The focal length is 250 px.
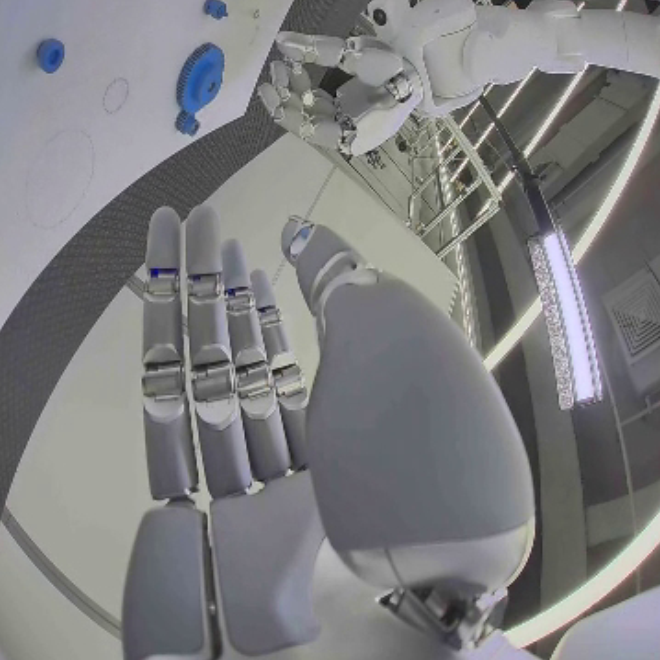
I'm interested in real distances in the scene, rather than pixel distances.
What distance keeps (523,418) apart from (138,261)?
2116 mm

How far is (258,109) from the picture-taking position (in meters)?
0.37

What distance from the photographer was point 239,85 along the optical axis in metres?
0.26

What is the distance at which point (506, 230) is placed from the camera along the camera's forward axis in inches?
77.01

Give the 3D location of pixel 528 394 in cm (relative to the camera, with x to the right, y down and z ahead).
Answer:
(144.8, 39.1, 144.0)

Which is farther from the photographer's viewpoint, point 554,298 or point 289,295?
point 289,295

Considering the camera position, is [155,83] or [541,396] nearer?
[155,83]

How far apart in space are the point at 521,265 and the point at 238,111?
235.8 cm

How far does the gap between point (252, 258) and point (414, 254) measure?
762 mm

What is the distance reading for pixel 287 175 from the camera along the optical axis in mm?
992

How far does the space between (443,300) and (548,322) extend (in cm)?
79.8

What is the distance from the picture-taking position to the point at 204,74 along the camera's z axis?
16.9cm

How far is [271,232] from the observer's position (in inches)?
38.75

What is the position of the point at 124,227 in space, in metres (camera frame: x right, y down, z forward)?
(-0.233, -0.090, 0.213)

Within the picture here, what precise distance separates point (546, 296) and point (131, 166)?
2.544ft

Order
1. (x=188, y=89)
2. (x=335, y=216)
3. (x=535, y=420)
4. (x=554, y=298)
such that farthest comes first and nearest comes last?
1. (x=535, y=420)
2. (x=335, y=216)
3. (x=554, y=298)
4. (x=188, y=89)

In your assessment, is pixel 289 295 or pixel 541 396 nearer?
pixel 289 295

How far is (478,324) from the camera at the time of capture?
78.56 inches

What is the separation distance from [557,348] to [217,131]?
0.75 m

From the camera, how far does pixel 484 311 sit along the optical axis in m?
1.99

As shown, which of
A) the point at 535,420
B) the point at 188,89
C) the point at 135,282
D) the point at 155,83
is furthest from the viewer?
the point at 535,420

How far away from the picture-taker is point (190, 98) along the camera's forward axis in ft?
0.58

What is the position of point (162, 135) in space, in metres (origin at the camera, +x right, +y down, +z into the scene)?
(-0.174, -0.159, 0.190)
